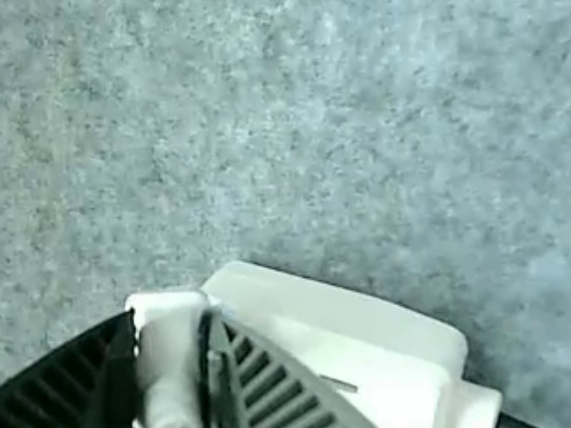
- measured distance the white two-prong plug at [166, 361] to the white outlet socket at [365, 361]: 1.3 inches
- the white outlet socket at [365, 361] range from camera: 5.4 inches
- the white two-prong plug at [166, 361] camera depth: 5.0 inches
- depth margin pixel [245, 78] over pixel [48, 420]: 2.1 inches
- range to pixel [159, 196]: 6.6 inches
